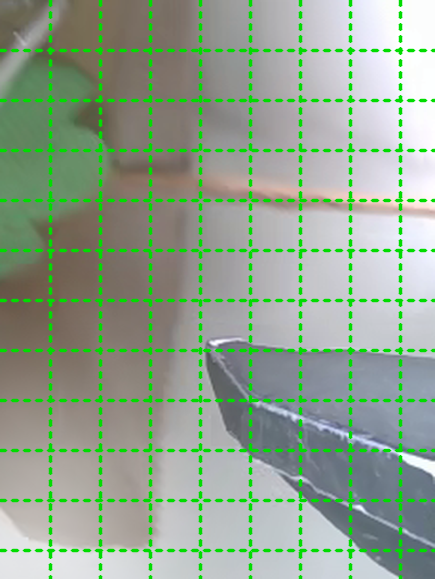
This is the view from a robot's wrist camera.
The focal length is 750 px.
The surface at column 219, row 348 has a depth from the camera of 0.099 m.
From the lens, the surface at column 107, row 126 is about 0.146 m away.
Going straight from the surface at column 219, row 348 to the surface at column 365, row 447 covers 0.035 m.
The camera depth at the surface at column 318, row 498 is 0.072 m.
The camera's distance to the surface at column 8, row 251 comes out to 0.145 m.
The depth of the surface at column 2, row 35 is 0.151 m.
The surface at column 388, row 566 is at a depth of 0.068 m.
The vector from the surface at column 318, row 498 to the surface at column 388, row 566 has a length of 0.008 m.
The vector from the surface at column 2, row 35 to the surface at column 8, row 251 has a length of 0.047 m.
